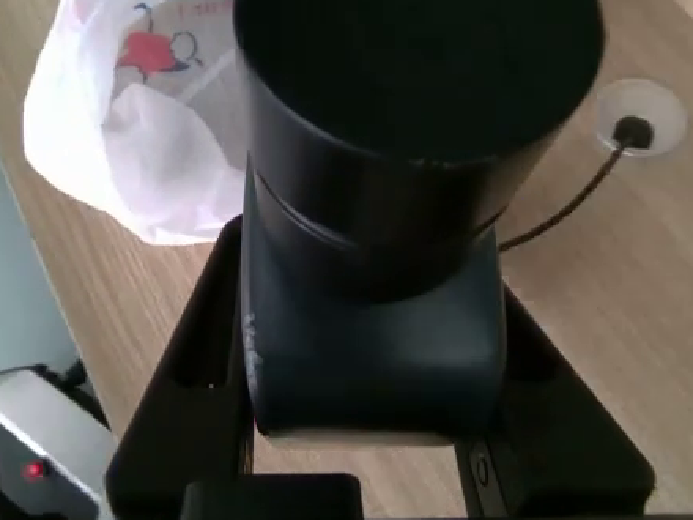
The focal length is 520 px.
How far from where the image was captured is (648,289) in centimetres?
33.2

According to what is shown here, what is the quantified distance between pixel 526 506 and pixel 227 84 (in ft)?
1.191

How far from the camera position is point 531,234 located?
346 millimetres

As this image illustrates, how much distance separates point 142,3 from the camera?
348 millimetres

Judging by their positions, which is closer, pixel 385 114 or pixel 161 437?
pixel 385 114

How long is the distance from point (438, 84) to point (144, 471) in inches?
2.43

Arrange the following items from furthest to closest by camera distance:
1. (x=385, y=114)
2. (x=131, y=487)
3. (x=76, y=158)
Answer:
(x=76, y=158) > (x=131, y=487) > (x=385, y=114)

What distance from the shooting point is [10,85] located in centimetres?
39.6

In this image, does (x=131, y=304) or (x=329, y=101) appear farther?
(x=131, y=304)

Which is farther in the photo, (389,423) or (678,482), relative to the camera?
(678,482)

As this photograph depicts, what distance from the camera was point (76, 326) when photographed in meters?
0.346

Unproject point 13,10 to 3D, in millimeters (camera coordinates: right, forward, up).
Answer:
(-289, 413, 218)

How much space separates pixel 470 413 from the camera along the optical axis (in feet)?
0.253

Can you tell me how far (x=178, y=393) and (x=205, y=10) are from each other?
1.277ft

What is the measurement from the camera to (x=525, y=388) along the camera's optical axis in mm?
87

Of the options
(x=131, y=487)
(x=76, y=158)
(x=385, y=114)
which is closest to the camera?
(x=385, y=114)

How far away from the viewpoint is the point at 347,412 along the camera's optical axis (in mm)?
76

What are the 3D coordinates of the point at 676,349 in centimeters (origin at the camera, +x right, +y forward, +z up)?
(19.3, 32.4, -5.2)

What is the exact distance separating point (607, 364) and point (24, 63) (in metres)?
0.486

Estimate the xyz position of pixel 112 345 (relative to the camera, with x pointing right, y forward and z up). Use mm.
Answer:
(-163, 343, -60)

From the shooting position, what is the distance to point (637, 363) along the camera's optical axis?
0.324 metres

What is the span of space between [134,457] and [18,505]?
1070 mm

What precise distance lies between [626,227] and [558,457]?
1.001 feet
